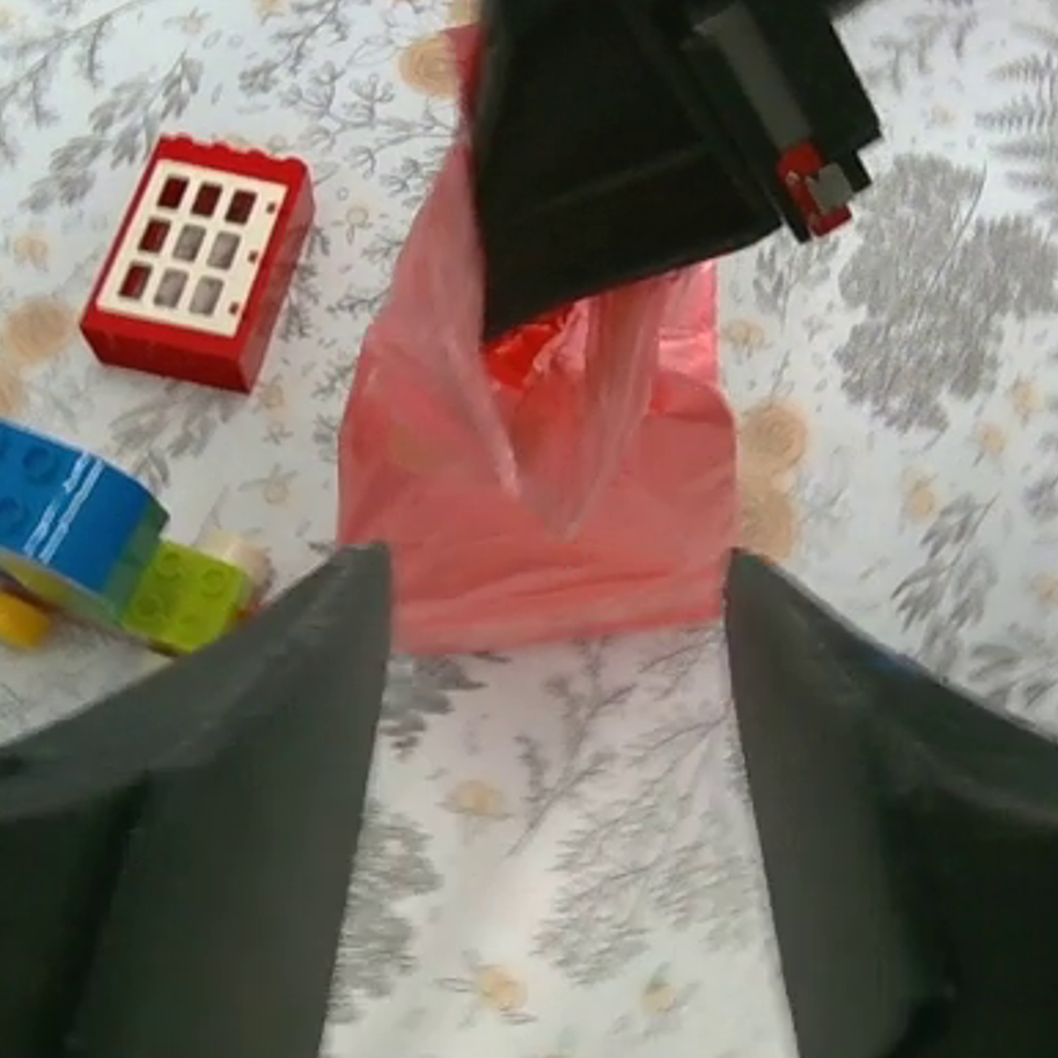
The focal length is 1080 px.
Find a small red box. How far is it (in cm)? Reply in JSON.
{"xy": [199, 267], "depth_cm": 42.4}
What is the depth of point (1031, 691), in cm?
42.7
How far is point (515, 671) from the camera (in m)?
0.408
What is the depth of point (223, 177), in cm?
44.3
